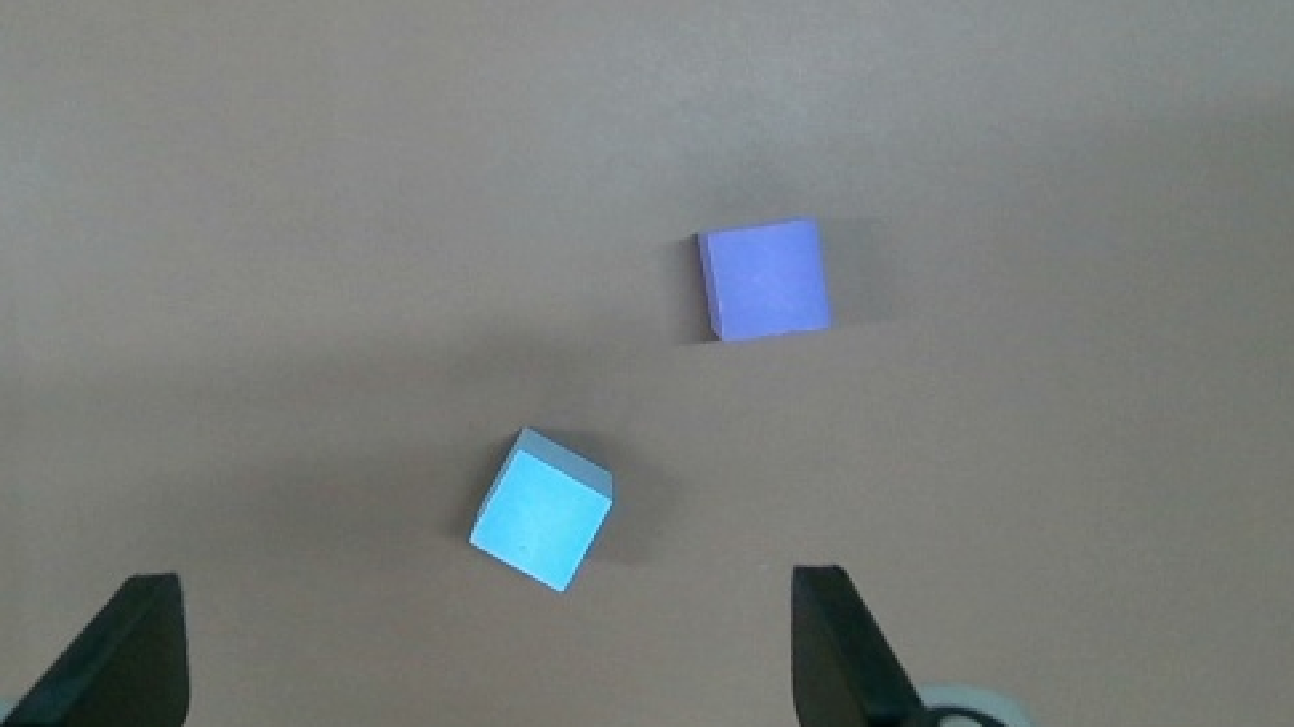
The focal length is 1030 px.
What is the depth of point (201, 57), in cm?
62.9
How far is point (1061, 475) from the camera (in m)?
0.614
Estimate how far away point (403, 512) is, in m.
0.627
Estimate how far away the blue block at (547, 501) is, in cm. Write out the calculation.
Actual size ≈ 6.9 cm
Edges: (514, 565), (573, 454)
Apparent size = √((573 - 514)² + (565 - 454)²) = 126 px
Depth = focal length × actual size / apparent size = 1030 × 6.9 / 126 = 56.4 cm
